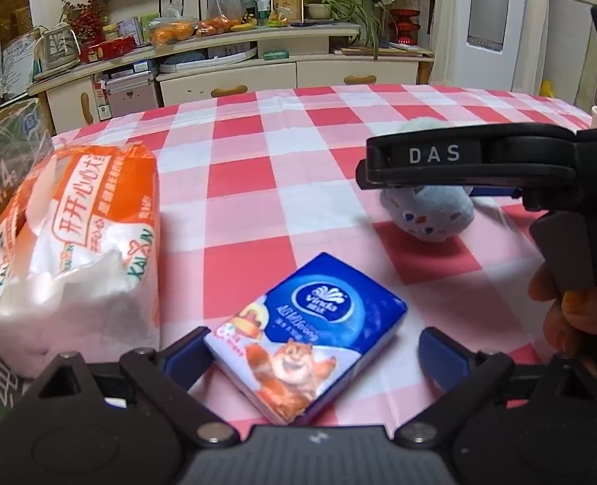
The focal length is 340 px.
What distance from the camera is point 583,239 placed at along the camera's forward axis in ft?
0.29

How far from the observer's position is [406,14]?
1.23 meters

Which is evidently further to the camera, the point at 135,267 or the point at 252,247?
the point at 252,247

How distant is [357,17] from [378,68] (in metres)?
0.24

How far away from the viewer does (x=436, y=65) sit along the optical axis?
1213 mm

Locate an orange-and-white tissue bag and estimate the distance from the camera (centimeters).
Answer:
(85, 227), 12.5 centimeters

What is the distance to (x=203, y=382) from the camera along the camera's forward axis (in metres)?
0.13

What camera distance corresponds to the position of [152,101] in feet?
3.71

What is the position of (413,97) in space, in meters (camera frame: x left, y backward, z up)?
(-0.146, -0.399, 0.188)

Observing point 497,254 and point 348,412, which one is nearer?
point 348,412

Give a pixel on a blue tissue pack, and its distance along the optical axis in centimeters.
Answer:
[306,343], 11.7 centimeters

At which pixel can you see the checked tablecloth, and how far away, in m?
(274, 186), 0.243 m

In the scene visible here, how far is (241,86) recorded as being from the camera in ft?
3.86

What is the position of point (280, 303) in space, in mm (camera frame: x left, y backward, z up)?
(7, -129, -23)

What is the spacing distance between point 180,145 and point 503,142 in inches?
11.39

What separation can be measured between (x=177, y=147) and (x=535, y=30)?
145.1cm

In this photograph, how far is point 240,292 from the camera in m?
0.17

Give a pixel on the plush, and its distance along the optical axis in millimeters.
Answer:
(431, 213), 158 millimeters

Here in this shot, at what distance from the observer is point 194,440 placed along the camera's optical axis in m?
0.06

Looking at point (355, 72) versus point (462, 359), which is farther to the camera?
point (355, 72)

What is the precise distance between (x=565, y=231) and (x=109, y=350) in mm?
183
